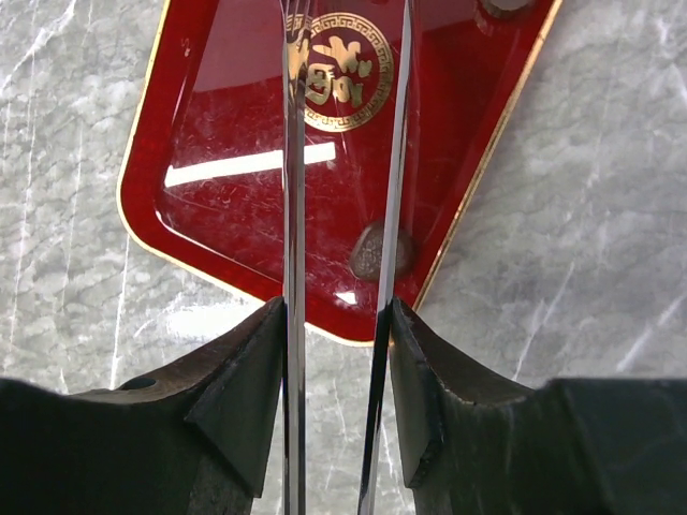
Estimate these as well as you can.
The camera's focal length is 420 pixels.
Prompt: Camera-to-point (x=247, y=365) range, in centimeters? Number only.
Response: 9.4

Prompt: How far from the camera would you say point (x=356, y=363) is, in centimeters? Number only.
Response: 23.2

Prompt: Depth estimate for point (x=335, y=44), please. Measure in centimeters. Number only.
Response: 20.4

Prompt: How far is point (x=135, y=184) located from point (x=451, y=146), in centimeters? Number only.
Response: 16.5

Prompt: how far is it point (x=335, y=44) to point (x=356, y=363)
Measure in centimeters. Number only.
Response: 16.4

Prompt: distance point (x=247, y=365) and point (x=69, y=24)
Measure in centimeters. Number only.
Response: 24.6

